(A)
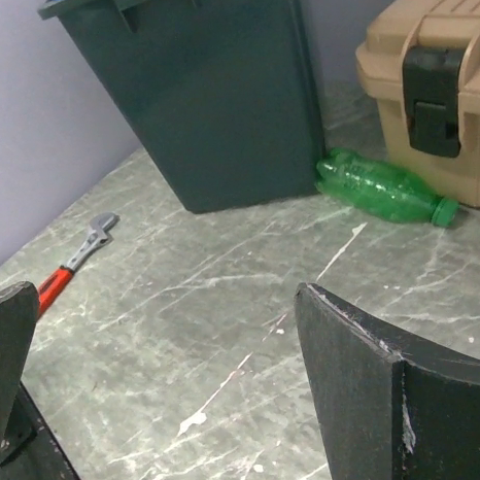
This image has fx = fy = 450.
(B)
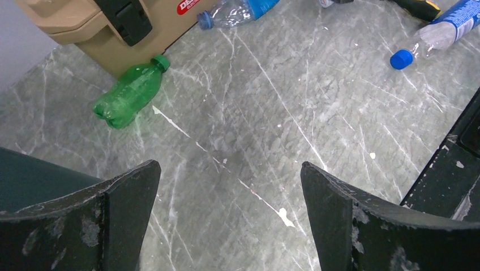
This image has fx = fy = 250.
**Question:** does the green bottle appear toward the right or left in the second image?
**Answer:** left

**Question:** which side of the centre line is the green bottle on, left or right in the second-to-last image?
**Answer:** right

